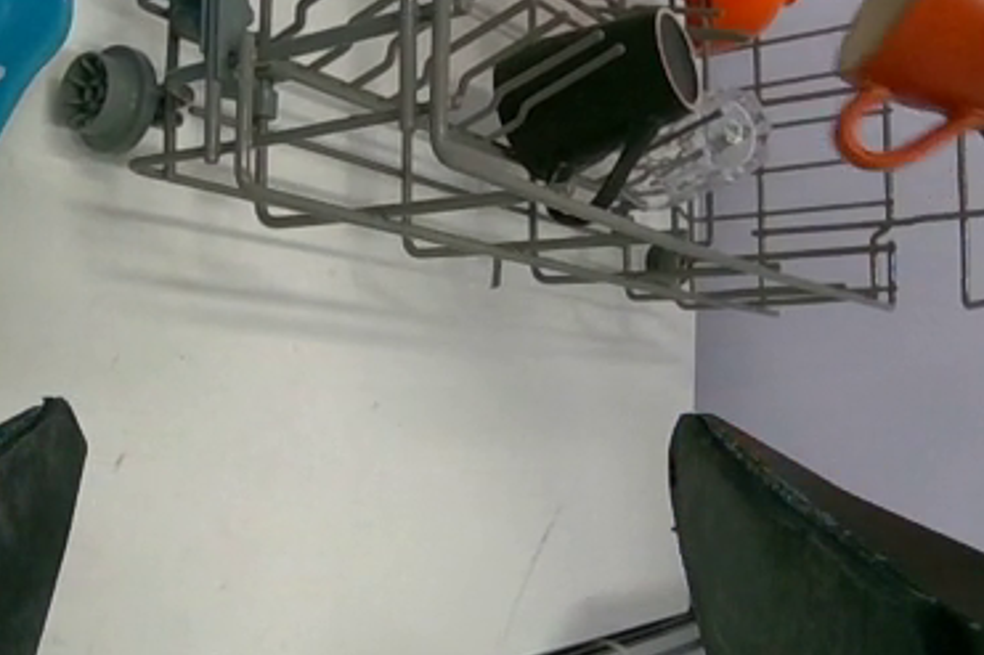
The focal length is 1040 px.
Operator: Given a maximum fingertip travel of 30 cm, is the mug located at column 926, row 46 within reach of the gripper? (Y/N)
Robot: Y
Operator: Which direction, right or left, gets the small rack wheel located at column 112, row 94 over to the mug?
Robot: right
